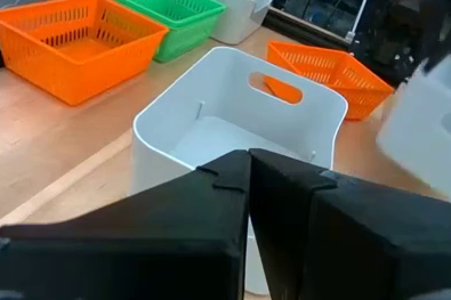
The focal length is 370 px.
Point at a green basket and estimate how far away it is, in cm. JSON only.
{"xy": [192, 18], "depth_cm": 48.9}
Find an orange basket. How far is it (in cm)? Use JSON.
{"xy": [78, 42], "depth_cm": 46.7}
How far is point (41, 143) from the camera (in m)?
0.31
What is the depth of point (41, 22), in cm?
41.1
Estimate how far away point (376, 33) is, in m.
0.72
